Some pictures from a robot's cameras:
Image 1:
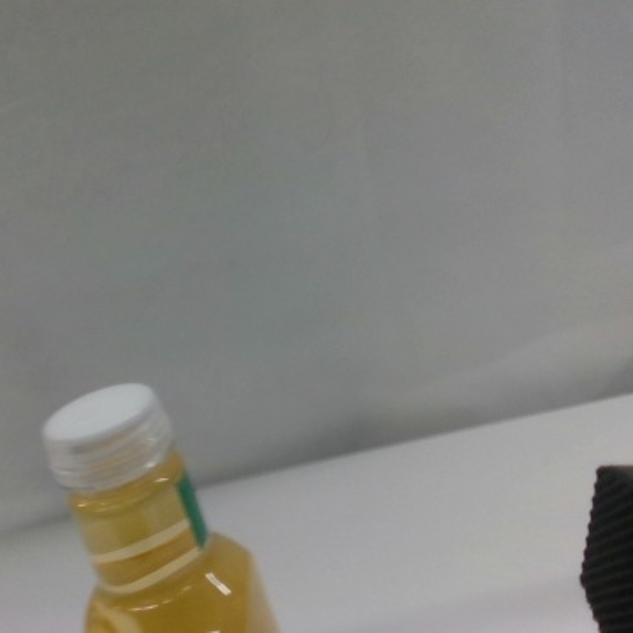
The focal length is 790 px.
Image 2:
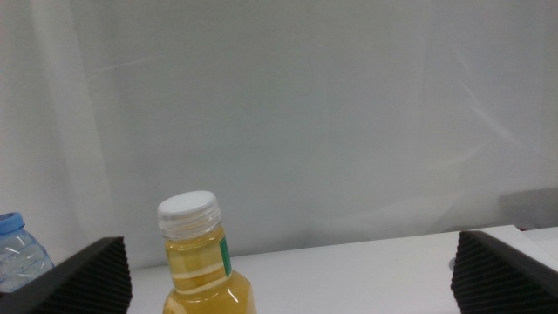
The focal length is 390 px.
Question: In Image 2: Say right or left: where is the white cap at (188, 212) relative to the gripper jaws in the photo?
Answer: left

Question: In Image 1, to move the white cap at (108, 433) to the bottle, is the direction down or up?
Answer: down

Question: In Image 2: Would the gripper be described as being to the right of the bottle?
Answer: Yes

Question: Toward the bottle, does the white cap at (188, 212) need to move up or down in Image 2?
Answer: down

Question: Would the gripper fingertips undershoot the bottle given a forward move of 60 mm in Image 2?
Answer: Yes

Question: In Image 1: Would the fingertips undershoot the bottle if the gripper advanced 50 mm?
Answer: Yes

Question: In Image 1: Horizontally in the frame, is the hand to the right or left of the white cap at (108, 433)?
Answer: right

